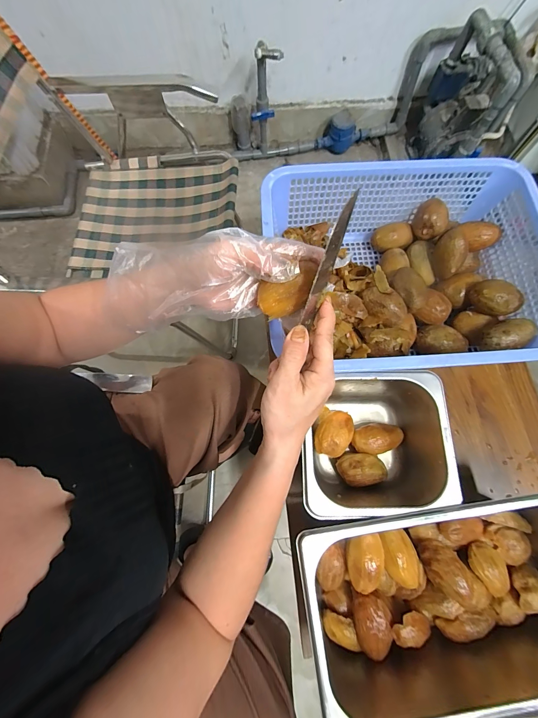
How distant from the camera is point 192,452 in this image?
46.7 cm

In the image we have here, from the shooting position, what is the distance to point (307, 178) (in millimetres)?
418

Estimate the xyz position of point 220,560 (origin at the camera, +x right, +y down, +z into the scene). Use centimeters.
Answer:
(-4.4, 18.4, 26.6)

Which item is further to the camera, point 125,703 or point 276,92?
point 276,92

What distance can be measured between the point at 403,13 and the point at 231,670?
1.578 metres

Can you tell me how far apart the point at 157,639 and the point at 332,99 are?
57.92 inches

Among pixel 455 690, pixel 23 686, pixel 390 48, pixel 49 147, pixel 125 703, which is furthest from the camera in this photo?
pixel 49 147

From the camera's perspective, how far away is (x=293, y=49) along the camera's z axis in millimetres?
923

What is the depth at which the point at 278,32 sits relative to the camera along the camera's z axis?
89.3cm

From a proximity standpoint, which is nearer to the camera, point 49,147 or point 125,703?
point 125,703

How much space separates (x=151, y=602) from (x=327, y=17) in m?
1.380

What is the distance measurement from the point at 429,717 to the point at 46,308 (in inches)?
21.20

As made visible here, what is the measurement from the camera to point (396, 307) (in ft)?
1.298

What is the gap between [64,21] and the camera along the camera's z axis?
2.732 ft

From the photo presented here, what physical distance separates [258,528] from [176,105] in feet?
4.552

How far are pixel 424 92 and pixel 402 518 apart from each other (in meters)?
1.478

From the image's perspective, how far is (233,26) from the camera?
87.9 cm

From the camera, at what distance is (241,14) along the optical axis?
0.858 metres

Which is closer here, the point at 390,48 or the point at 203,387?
the point at 203,387

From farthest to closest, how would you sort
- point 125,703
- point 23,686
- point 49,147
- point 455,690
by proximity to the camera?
1. point 49,147
2. point 455,690
3. point 125,703
4. point 23,686

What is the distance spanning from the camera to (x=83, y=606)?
0.178 meters

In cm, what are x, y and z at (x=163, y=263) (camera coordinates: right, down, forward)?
(-9.5, -8.7, 26.5)

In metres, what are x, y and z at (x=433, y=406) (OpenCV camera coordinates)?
(0.198, 0.057, 0.350)
